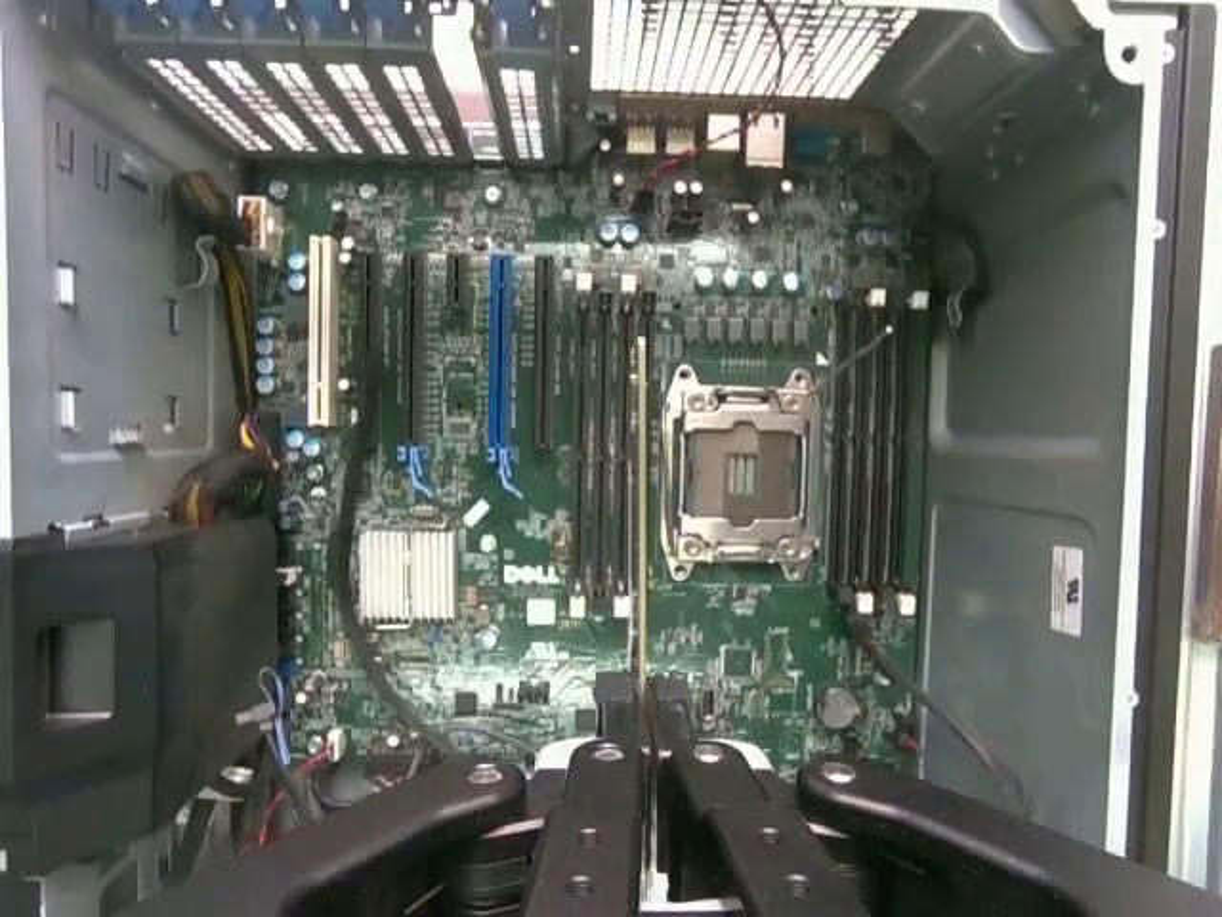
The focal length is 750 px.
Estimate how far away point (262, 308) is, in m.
0.355
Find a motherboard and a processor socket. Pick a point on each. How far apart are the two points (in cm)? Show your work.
Motherboard: at (600, 516), depth ≈ 36.3 cm
Processor socket: at (739, 444), depth ≈ 36.3 cm
Gap across the image ≈ 7.6 cm
Depth gap = 36.3 - 36.3 = 0.0 cm
Total distance = √(gap across the image² + depth gap²) = √(7.6² + 0.0²) = 7.6 cm
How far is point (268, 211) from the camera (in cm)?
33.3
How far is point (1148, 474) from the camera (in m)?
0.220
